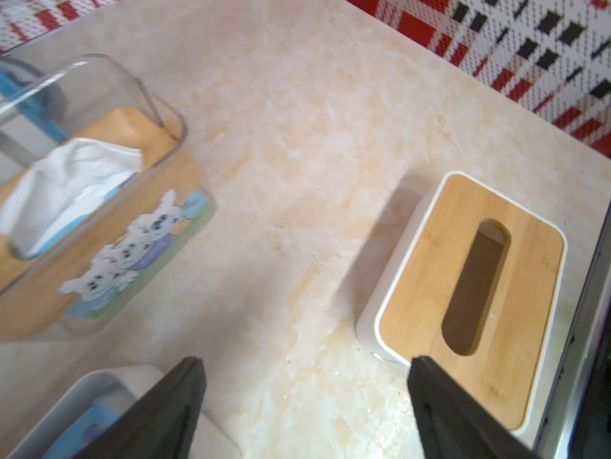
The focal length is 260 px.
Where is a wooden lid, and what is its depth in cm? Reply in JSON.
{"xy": [495, 285], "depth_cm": 20.9}
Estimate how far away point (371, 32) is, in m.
0.399
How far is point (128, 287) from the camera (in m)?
0.225
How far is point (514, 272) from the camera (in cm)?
21.2
